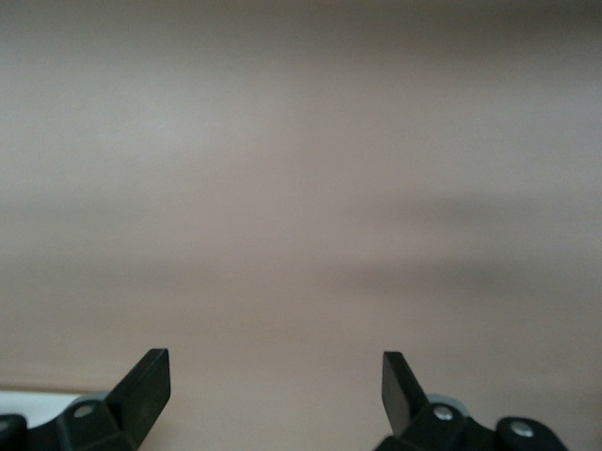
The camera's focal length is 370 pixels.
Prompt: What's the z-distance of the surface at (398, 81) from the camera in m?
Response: Approximately 0.417 m.

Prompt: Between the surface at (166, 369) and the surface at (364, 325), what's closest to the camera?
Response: The surface at (166, 369).

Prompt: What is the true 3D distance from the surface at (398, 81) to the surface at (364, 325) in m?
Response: Approximately 0.304 m.

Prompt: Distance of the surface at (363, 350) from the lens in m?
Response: Approximately 0.482 m.

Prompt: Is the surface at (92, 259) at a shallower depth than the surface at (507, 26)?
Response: No.

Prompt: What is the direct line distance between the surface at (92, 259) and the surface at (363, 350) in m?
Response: Approximately 0.376 m.

